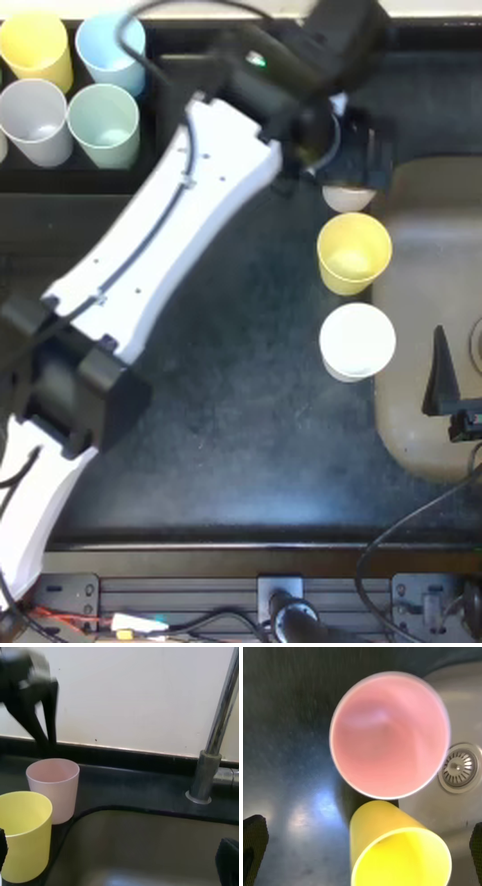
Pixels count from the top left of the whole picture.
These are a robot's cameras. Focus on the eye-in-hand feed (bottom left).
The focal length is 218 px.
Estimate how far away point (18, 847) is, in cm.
21.6
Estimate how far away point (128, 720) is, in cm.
47.1
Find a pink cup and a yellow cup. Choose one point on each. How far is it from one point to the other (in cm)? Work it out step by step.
Pink cup: pixel (54, 788), depth ≈ 29.6 cm
Yellow cup: pixel (17, 826), depth ≈ 27.7 cm
Difference across the image ≈ 6.4 cm
Depth difference = 29.6 - 27.7 = 1.9 cm
Straight-line distance = √(difference across the image² + depth difference²) = √(6.4² + 1.9²) = 6.7 cm
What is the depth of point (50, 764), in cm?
34.6
